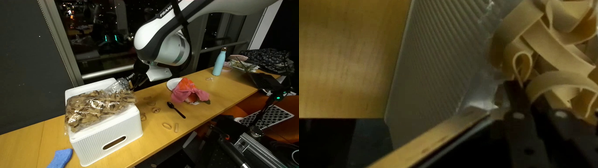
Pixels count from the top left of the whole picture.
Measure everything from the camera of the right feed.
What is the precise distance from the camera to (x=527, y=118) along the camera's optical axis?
12.1 centimetres

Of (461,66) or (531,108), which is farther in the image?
(461,66)

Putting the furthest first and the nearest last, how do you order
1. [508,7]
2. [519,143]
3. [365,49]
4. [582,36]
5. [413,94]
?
[365,49], [413,94], [508,7], [582,36], [519,143]

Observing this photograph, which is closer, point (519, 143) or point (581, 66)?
point (519, 143)

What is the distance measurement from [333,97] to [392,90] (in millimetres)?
71

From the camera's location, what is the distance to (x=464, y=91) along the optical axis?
23.6 cm

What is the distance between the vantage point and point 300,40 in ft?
1.133

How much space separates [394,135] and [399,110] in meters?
0.042

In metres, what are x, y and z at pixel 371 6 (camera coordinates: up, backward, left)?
(0.081, -0.338, 0.080)

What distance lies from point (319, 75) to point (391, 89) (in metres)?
0.087

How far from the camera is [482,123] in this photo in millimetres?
119

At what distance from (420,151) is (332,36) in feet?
0.928

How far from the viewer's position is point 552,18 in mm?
160

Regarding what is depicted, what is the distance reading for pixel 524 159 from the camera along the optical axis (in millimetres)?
93

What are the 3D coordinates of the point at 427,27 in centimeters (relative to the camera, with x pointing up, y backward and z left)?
(5.4, -30.6, 2.0)

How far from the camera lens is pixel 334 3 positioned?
12.83 inches

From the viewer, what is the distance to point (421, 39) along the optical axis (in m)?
0.318

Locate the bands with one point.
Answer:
(558,49)
